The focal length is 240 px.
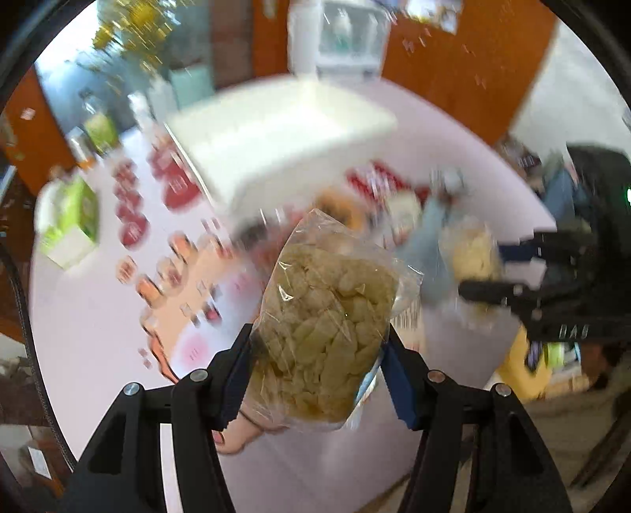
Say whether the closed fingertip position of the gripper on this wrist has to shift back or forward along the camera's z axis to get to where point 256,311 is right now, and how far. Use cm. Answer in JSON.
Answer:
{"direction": "forward", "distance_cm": 14.9}

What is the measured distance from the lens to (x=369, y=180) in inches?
15.58

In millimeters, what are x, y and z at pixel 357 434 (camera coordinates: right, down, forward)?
(48, 186, 220)

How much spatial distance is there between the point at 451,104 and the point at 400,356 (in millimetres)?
2173

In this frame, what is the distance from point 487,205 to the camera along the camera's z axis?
408 millimetres

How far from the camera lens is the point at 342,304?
10.5cm

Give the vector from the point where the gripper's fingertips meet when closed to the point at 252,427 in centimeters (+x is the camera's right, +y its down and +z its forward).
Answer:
(-6.7, 14.0, 8.7)

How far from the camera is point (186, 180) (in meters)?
0.37

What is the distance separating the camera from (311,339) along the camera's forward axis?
3.97 inches

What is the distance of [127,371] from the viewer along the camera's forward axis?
8.80 inches

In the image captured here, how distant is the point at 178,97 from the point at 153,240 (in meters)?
0.42

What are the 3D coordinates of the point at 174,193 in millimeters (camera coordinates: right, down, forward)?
(-242, -127, 357)

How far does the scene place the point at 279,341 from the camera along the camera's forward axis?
0.10 m

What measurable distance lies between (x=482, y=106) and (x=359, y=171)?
68.31 inches

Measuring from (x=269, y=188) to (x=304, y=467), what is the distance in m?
0.34

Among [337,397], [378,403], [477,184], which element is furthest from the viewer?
[477,184]

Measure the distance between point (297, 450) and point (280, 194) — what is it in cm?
32.6

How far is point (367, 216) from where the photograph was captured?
1.157 feet

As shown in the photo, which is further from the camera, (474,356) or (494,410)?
(474,356)

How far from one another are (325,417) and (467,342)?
0.28m

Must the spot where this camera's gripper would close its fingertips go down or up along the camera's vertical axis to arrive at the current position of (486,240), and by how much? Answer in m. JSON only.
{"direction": "up", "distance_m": 0.055}

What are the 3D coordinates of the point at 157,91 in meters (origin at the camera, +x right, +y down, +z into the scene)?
(-0.371, -0.417, 0.369)

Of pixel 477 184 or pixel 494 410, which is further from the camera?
pixel 477 184

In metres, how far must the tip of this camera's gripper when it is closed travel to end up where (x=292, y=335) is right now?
0.03

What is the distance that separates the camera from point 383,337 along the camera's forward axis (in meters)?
0.10

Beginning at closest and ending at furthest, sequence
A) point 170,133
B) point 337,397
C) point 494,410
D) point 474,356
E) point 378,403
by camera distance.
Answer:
point 494,410
point 337,397
point 378,403
point 474,356
point 170,133
